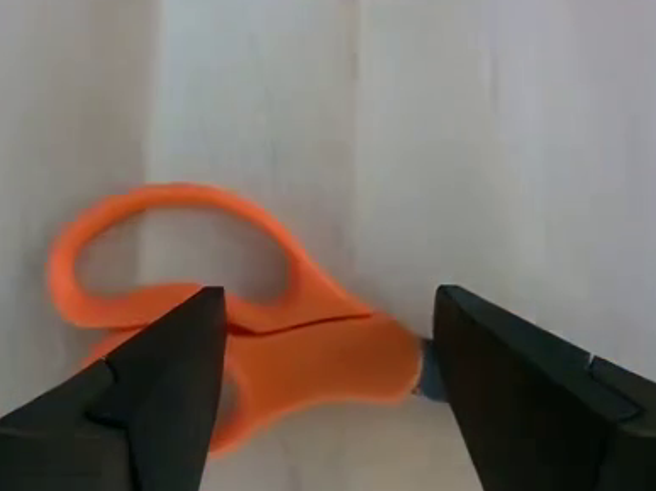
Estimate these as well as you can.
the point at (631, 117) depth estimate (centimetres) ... 11.2
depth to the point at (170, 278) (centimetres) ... 10.3
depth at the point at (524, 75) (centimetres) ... 11.1
